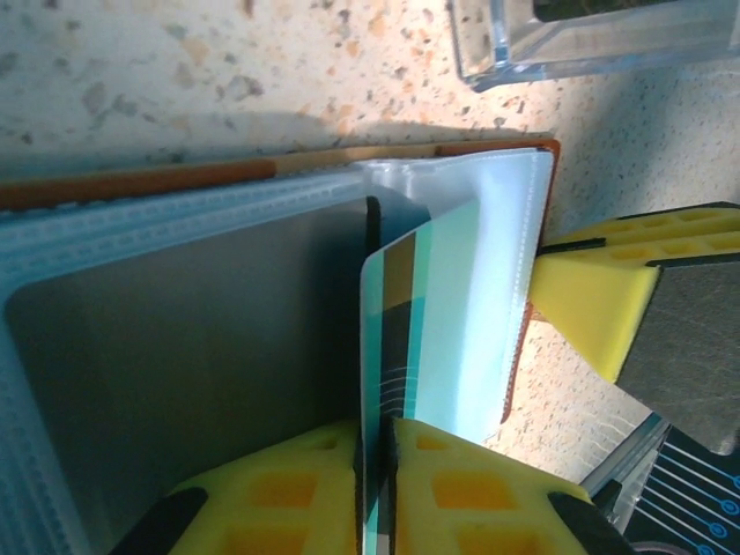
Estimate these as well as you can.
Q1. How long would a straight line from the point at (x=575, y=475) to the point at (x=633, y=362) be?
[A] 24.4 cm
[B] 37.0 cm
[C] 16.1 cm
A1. [A]

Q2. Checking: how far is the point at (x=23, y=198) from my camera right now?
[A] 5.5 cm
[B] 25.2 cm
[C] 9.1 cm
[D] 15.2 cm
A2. [A]

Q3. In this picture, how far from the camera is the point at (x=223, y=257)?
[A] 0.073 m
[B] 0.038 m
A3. [A]

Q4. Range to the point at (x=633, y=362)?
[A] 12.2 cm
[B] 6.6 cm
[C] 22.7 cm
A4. [A]

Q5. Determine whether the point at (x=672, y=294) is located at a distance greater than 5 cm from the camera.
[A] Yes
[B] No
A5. [A]

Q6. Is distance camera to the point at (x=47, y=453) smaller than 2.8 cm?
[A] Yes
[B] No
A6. [B]

